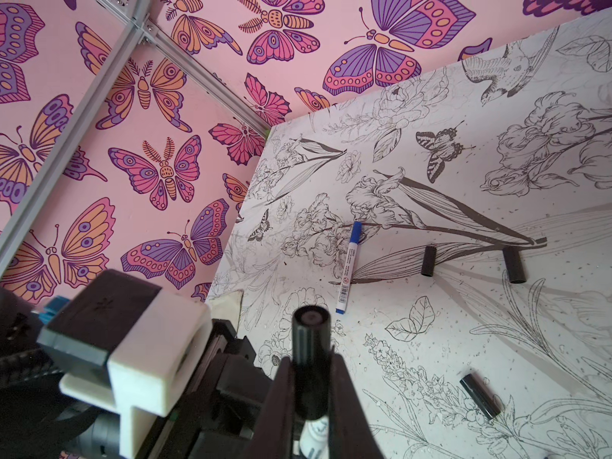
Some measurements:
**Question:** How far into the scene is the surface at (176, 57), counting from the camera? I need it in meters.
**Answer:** 0.648

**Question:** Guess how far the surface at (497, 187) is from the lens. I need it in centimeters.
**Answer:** 30.5

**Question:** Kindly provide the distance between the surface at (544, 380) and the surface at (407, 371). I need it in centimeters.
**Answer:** 12.2

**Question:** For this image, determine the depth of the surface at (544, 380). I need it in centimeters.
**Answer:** 22.6

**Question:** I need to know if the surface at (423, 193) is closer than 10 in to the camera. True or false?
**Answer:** false

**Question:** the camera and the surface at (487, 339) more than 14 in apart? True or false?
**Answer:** false

